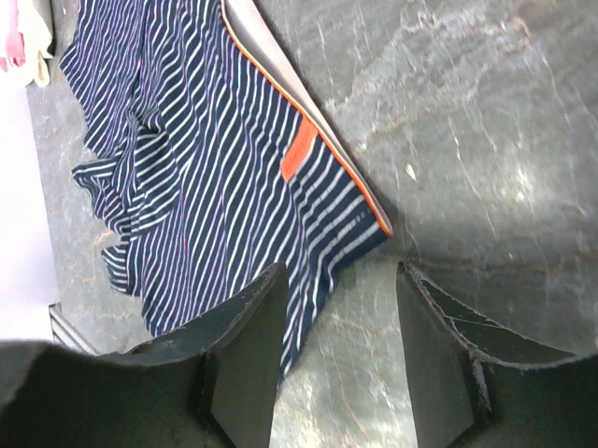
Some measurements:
Q1. How far does the arm still need to advance before the fingertips are even with the striped cloth at x=195, y=126?
A. 17.5 cm B. 7.5 cm C. 4.9 cm D. 11.4 cm
A1. D. 11.4 cm

Q2. In this wrist-cam shot, is the striped cloth at x=195, y=126 on the left or the right side of the fingers?
A. right B. left
A2. B. left

